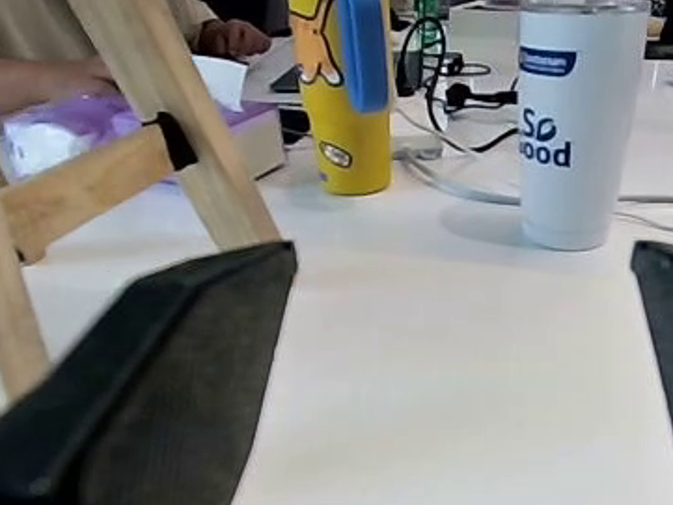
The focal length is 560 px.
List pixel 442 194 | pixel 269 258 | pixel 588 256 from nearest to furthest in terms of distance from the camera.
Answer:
pixel 269 258 → pixel 588 256 → pixel 442 194

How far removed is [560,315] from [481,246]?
0.102 meters

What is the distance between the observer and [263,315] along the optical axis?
0.092 metres

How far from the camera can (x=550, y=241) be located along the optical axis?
394 millimetres

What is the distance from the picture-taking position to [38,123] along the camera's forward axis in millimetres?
586

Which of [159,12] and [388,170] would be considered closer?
[159,12]

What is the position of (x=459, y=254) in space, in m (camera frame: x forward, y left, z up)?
(0.402, -0.089, -0.001)

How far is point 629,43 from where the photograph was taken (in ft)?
1.050

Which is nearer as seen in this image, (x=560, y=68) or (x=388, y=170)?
(x=560, y=68)

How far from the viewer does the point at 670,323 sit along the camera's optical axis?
7.9 centimetres

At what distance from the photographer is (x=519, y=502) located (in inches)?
8.48

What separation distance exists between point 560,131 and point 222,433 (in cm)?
33.1

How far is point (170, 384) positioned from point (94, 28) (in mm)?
236

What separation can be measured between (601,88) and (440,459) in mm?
243

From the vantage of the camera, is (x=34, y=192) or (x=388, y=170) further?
(x=388, y=170)

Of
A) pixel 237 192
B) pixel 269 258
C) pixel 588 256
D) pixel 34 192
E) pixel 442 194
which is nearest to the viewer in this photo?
pixel 269 258

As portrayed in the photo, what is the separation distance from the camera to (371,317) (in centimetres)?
34.2

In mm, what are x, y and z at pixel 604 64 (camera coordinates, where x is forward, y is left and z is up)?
(323, -164, 116)

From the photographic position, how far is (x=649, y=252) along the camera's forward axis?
0.282 ft

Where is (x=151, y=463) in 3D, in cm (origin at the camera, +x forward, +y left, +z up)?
(6.7, 1.9, -2.3)

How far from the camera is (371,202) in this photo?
0.504 metres

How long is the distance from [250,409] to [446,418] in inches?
7.52

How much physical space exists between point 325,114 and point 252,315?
0.423 meters
